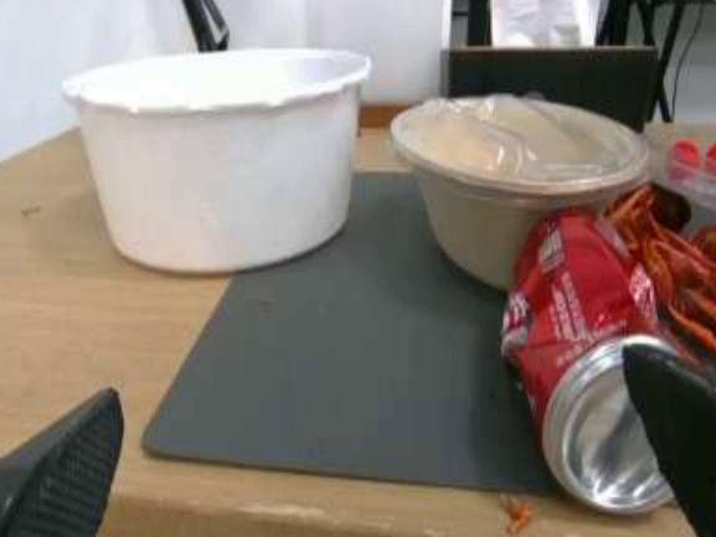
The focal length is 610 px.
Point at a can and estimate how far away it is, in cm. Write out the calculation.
Position in the image: (581, 295)
Edge pixels: (545, 217), (638, 512)
Size in the image = sqrt((638 - 545)^2 + (512 - 217)^2) = 309 px
Physical size: about 13.0 cm
Depth = focal length * physical size / size in the image = 610 * 13.0 / 309 = 25.7 cm
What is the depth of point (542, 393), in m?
0.226
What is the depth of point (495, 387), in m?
0.299
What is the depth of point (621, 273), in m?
0.260
